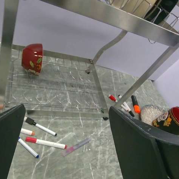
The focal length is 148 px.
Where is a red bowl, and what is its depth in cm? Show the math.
Position in the image: (32, 59)
Edges: (31, 72), (33, 43)
Size in pixels = sqrt((33 - 31)^2 + (72 - 43)^2) = 29 px
Actual size ≈ 9.8 cm
Distance = focal length * actual size / size in pixels = 148 * 9.8 / 29 = 50.0 cm
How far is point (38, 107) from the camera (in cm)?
50.2
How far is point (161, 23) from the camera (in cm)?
33.7
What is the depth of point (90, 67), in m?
0.759
